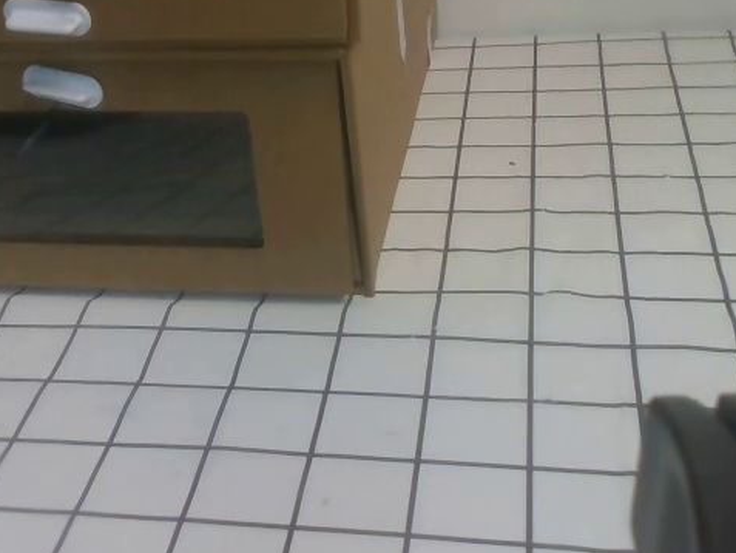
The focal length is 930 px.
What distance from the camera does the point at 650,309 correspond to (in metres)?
0.460

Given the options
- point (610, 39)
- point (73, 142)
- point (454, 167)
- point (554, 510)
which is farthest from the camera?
point (610, 39)

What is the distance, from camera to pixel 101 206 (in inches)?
18.53

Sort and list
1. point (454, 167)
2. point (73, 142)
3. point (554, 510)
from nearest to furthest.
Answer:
point (554, 510)
point (73, 142)
point (454, 167)

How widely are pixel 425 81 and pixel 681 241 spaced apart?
0.814 ft

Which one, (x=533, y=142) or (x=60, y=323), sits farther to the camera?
(x=533, y=142)

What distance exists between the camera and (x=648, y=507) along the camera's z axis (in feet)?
0.372

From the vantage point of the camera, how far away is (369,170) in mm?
456

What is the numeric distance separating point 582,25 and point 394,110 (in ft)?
0.827

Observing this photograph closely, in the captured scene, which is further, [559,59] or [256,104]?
[559,59]

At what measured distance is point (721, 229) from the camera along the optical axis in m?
0.506

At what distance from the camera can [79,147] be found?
1.479 ft

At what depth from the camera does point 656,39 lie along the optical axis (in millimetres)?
691

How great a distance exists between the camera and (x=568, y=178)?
558 mm

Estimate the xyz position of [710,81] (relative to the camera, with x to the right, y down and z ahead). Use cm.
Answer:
(22.9, -13.1, 63.5)

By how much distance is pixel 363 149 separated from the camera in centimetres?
43.8

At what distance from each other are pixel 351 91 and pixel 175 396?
16.4 cm

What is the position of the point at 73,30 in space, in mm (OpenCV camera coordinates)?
(-125, -105, 398)

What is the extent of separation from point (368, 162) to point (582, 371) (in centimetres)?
14.1

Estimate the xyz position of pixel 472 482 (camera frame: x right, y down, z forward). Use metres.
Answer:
(0.043, 0.085, 0.385)

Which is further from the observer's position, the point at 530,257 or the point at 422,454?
the point at 530,257

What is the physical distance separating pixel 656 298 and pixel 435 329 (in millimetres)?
110

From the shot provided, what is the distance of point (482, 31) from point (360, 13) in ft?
1.145
